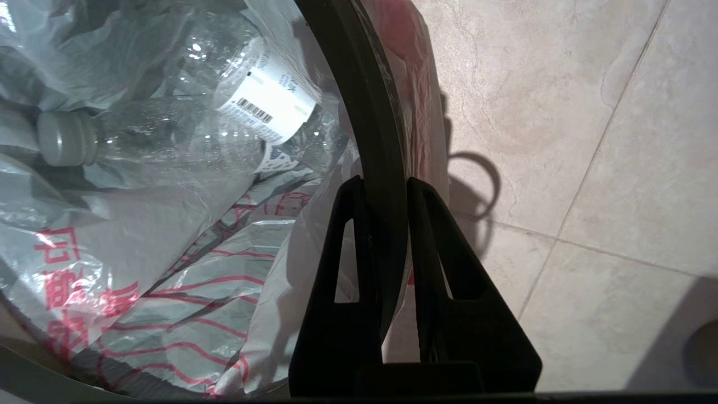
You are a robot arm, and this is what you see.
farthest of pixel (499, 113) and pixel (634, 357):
pixel (634, 357)
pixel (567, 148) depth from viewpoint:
40 centimeters
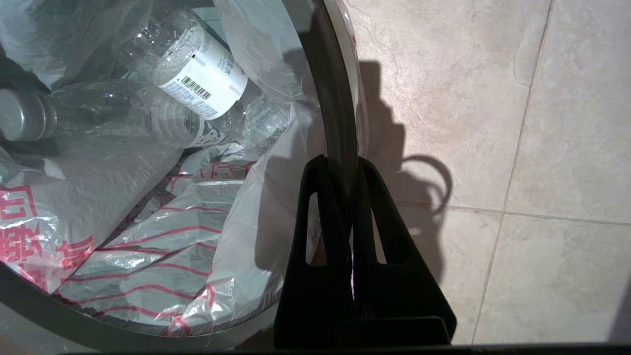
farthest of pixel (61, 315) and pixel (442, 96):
pixel (442, 96)
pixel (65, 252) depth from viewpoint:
19 centimeters
